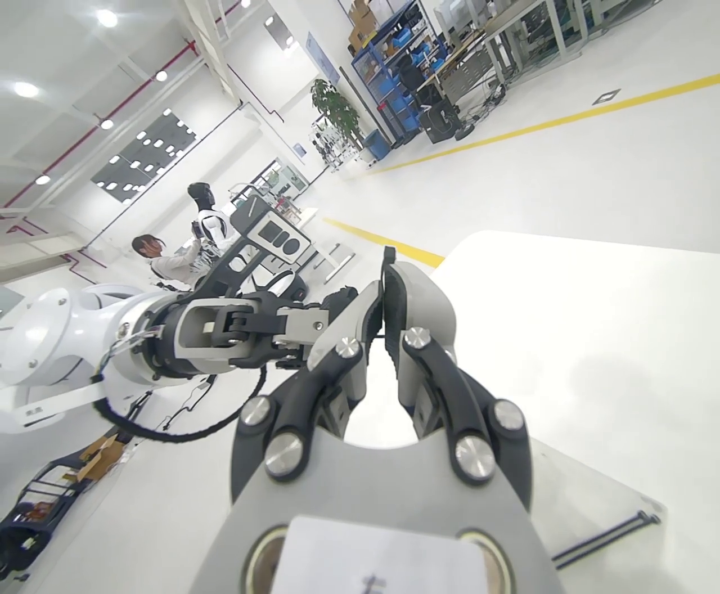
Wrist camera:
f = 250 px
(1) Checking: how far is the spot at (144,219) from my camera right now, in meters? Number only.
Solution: 5.833
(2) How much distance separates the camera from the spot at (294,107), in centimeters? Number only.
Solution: 623.8
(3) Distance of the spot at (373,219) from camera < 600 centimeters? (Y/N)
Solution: Y
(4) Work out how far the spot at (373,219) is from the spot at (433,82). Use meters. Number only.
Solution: 2.027
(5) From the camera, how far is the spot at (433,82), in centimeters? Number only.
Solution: 335.6
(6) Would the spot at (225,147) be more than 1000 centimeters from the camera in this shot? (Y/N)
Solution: N
